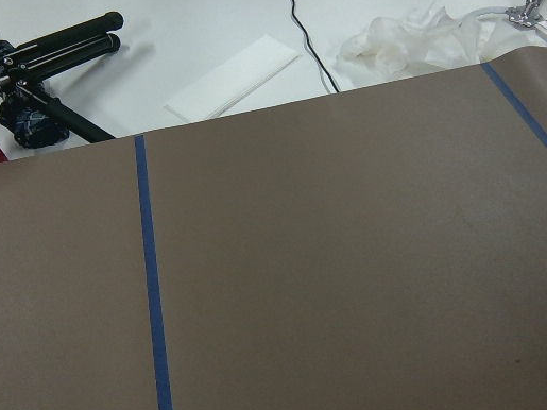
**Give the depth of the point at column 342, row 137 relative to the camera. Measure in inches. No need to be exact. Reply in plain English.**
The distance from the camera to the point at column 342, row 137 comes out to 20 in.

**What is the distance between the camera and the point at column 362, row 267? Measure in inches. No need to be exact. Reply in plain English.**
The camera sees the point at column 362, row 267 at a depth of 17 in.

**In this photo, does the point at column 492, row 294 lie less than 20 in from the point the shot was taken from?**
Yes.

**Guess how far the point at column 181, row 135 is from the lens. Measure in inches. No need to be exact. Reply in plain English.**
The photo places the point at column 181, row 135 at a depth of 21 in.

